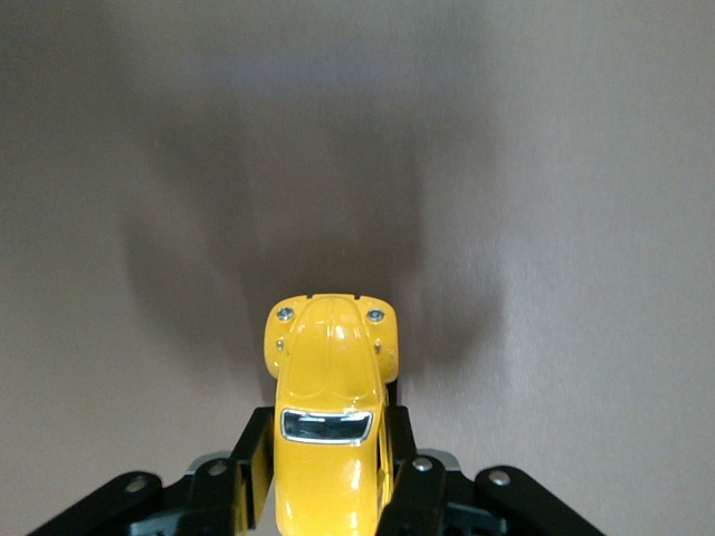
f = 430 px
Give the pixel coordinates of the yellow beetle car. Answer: <326, 408>
